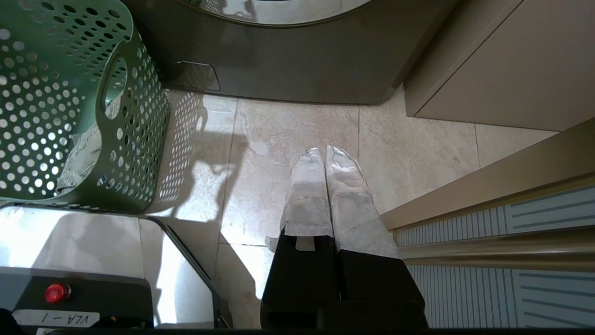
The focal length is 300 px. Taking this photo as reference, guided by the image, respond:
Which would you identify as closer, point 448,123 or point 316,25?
point 316,25

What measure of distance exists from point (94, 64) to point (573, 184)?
86.6 cm

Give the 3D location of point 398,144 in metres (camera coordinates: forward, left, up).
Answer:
(0.805, -0.277, 0.060)

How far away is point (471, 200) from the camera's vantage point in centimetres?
36.1

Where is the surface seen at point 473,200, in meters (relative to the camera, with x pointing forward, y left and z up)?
(0.357, -0.216, -0.042)

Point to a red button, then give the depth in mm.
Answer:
(56, 293), 448 mm

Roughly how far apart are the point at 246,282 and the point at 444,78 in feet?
2.098

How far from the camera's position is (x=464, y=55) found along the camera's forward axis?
57.7cm

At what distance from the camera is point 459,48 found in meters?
0.580

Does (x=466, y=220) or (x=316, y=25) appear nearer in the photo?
(x=466, y=220)

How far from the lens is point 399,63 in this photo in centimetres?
64.2

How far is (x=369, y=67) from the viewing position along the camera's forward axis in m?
0.658

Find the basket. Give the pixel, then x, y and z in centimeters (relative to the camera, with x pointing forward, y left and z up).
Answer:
(56,117), at (67.7, 55.0, 11.2)

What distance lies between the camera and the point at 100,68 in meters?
0.701

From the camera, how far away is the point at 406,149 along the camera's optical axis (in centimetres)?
80.2

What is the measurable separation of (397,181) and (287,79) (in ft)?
1.251

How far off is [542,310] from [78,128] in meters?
0.920

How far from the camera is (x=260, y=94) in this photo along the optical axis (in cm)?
78.2

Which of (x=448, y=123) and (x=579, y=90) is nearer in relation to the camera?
(x=579, y=90)
